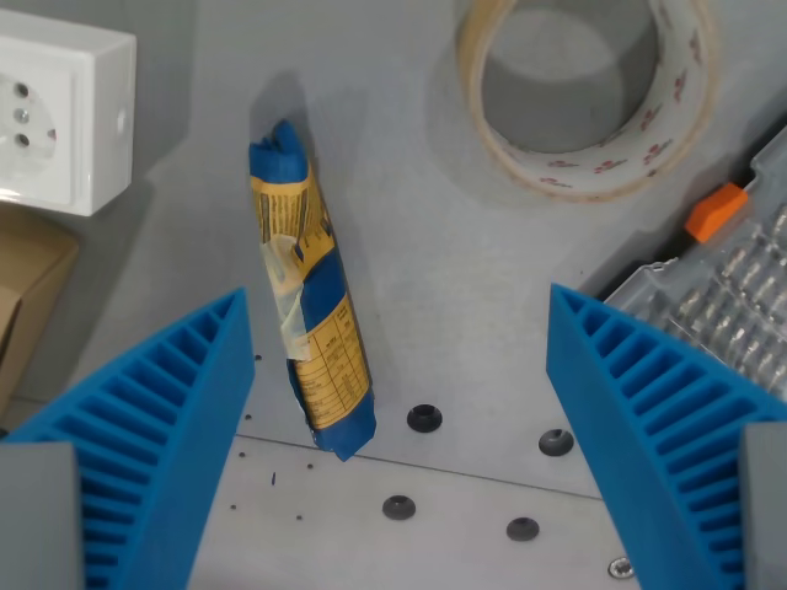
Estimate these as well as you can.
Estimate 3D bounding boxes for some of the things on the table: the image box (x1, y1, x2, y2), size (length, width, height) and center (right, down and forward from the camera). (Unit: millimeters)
1. blue and yellow packet: [250, 120, 376, 461], [149, 30, 38], [-34, 1, 329] mm

